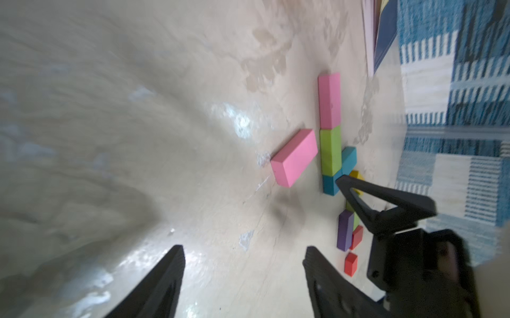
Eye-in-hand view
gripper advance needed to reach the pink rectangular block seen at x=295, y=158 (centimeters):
8.6
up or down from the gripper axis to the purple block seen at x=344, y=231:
down
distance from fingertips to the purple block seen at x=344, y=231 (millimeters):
268
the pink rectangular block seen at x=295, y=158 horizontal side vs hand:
right
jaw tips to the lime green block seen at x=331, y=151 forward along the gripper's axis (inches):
5.4
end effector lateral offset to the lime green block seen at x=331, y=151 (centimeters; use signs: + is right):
10.5
